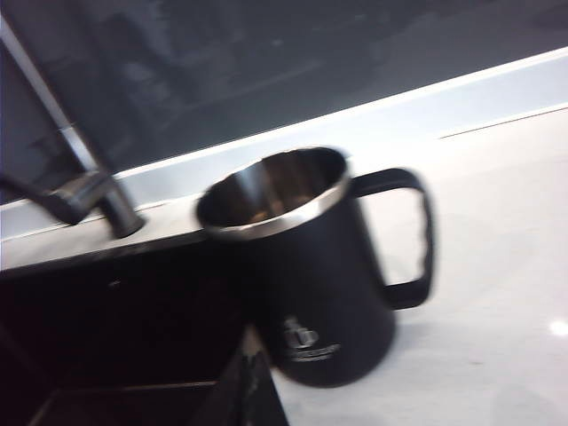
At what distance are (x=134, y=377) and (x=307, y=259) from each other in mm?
471

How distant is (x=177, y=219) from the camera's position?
0.49m

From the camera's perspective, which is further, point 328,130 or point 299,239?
point 328,130

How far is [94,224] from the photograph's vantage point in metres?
0.58

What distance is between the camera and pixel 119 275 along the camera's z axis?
0.46 m

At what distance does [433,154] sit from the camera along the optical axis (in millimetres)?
420

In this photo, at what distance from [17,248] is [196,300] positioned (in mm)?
345

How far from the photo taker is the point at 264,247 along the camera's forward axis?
172 millimetres

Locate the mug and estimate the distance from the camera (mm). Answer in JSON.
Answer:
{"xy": [311, 267], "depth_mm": 178}

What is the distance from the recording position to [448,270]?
10.52 inches

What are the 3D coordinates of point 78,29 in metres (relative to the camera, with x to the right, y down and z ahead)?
(-0.246, -0.213, 0.473)

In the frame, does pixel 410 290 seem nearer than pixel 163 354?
Yes

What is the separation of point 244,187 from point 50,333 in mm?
453

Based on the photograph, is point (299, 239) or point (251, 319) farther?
point (251, 319)

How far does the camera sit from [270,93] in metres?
0.47

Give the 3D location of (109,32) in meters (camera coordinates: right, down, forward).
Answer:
(-0.208, -0.208, 0.469)

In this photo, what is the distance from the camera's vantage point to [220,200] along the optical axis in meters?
0.22

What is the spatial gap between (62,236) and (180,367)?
26.0 cm
